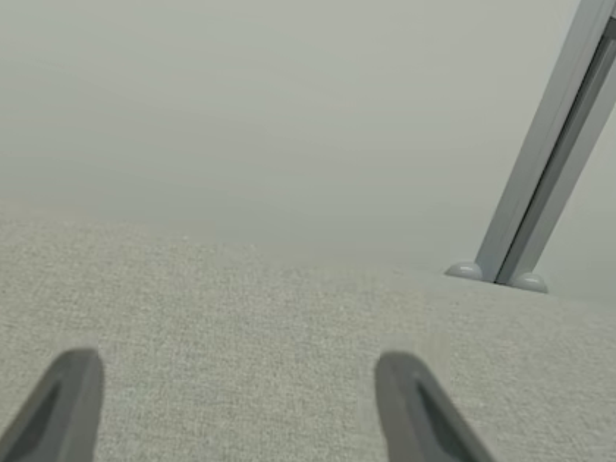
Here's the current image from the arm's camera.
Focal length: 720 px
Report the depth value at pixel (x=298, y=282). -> 374 millimeters
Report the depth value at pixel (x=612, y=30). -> 660 millimeters
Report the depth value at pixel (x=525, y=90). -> 662 millimeters
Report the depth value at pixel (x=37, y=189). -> 689 millimeters
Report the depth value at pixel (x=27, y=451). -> 79 millimeters
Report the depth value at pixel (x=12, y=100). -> 655 millimeters
